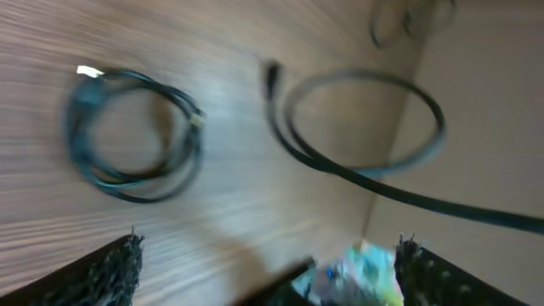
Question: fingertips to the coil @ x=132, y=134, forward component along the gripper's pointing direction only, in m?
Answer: Measured along the approach axis, the fingertips are short of the coil @ x=132, y=134 by 0.16 meters.

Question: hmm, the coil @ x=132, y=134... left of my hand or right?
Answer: The coil @ x=132, y=134 lies to the gripper's left.

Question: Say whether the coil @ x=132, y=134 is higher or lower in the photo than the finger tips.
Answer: In the photo, the coil @ x=132, y=134 appears higher than the finger tips.

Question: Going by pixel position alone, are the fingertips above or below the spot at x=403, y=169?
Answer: The fingertips appear below the spot at x=403, y=169 in the photo.

